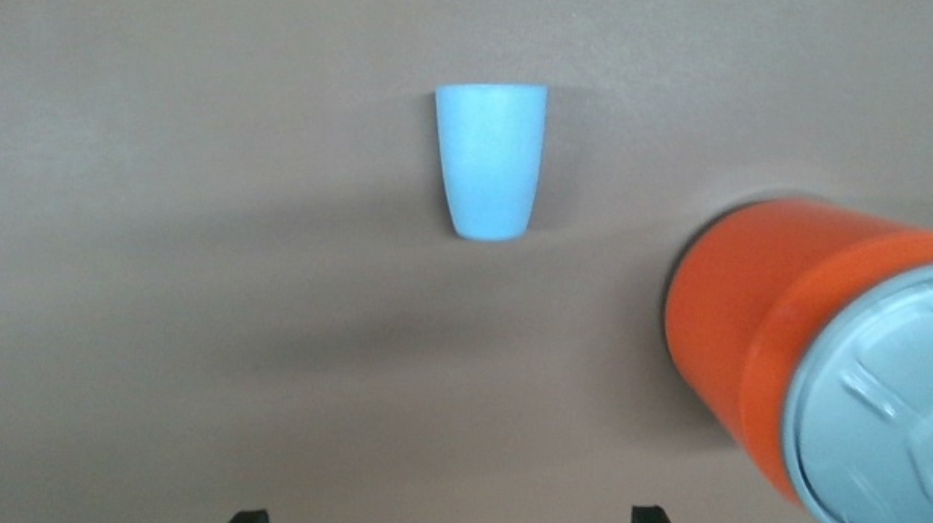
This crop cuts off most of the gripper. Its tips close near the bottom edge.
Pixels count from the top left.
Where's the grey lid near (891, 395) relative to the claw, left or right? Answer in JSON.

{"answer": "right"}

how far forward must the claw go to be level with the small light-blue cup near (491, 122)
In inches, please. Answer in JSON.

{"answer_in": 9.8}

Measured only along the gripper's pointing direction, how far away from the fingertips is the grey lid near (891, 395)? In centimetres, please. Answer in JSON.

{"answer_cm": 13.8}

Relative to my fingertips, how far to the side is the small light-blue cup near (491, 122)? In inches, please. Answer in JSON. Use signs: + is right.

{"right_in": 0.5}

